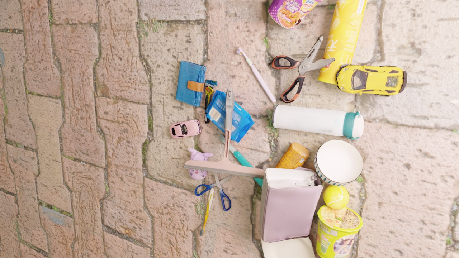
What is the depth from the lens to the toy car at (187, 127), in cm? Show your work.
Opposite edges: (169, 131), (200, 126)
Actual span across the view ≈ 10.3 cm
Span in pixels = √((200 - 169)² + (131 - 126)²) = 31 px
Focal length ≈ 330 px
Distance from the camera = focal length × actual span / span in pixels = 330 × 10.3 / 31 = 109.6 cm
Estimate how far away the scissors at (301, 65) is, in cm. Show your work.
Opposite edges: (269, 64), (323, 39)
Actual span across the view ≈ 15.1 cm
Span in pixels = √((323 - 269)² + (64 - 39)²) = 60 px
Distance from the camera = focal length × actual span / span in pixels = 330 × 15.1 / 60 = 83.0 cm
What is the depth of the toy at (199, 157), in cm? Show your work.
Opposite edges: (195, 149), (195, 179)
Actual span across the view ≈ 10.0 cm
Span in pixels = 179 - 149 = 30 px
Distance from the camera = focal length × actual span / span in pixels = 330 × 10.0 / 30 = 110.0 cm
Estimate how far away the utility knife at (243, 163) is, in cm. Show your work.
Opposite edges: (220, 135), (262, 183)
Actual span across the view ≈ 20.0 cm
Span in pixels = √((262 - 220)² + (183 - 135)²) = 64 px
Distance from the camera = focal length × actual span / span in pixels = 330 × 20.0 / 64 = 103.1 cm
